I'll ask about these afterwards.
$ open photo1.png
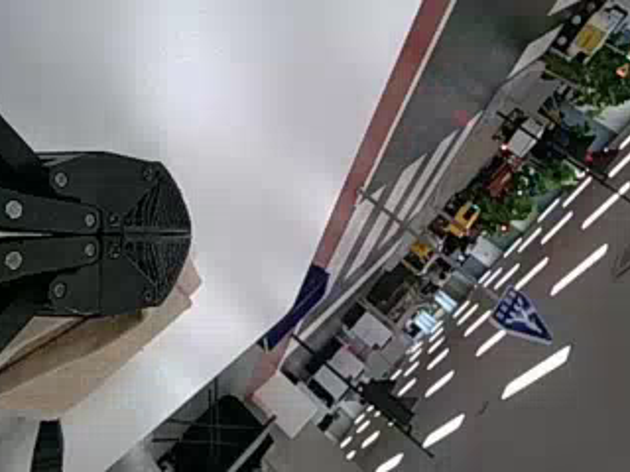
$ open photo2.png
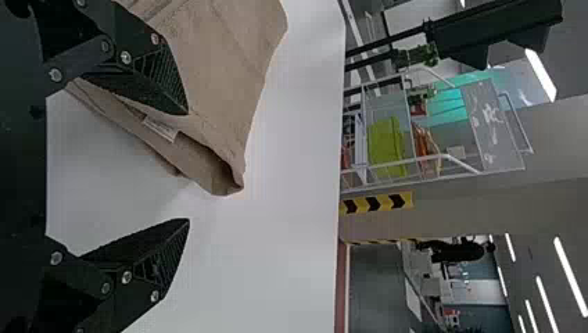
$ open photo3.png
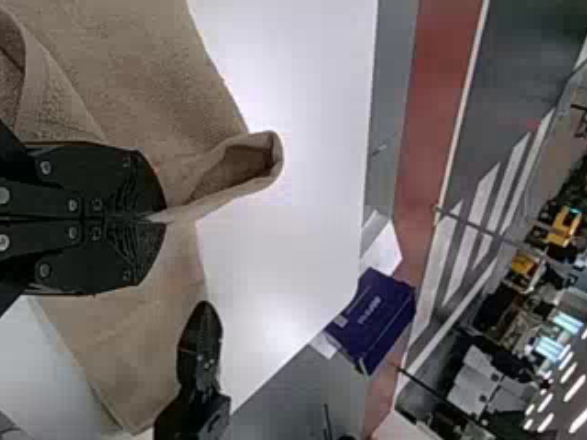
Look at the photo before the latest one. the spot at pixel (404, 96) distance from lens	207 cm
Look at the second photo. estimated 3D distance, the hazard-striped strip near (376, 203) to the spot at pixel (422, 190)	36 cm
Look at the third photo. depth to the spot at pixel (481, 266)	620 cm
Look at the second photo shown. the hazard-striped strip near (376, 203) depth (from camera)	243 cm
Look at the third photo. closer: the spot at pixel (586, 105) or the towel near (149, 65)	The towel near (149, 65)
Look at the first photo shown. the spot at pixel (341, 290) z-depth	635 cm
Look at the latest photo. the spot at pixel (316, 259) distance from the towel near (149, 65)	47 cm
